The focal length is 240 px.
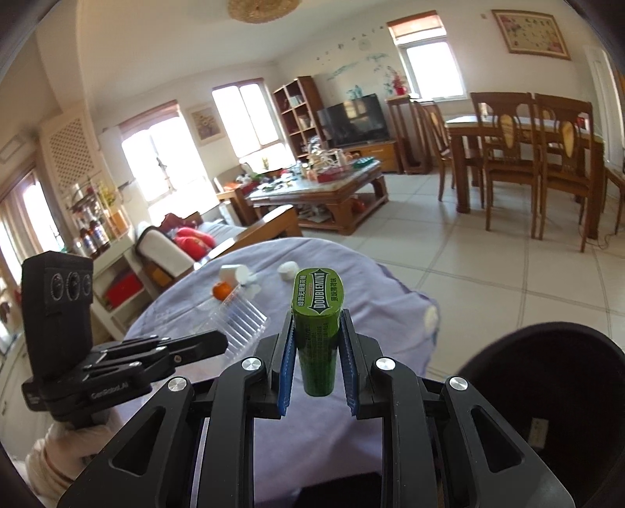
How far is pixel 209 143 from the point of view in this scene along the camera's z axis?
11.157 feet

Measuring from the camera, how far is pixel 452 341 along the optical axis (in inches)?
36.47

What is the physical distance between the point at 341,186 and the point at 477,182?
1.52 metres

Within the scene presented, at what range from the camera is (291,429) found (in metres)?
0.19

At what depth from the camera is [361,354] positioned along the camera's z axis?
87 millimetres

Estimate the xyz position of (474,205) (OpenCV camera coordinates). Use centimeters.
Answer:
(147.2, -52.0, 181.6)

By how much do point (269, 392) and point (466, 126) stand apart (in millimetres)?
1972

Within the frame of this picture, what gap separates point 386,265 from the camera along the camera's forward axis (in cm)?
157.4

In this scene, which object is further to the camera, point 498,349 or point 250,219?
point 250,219

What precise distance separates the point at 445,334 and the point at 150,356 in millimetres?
1153

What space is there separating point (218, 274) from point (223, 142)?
3.88 meters

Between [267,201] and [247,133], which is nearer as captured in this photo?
[267,201]

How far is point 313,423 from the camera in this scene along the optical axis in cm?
19.0

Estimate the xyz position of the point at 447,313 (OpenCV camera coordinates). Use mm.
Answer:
(675, 260, 1064)

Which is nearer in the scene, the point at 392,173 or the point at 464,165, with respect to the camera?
the point at 464,165

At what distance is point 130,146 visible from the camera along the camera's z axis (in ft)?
8.22

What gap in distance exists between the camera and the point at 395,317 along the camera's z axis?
0.28 m

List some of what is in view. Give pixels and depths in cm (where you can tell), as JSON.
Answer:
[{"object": "bin", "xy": [547, 391]}, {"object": "green Doublemint gum container", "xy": [316, 324], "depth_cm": 9.6}]
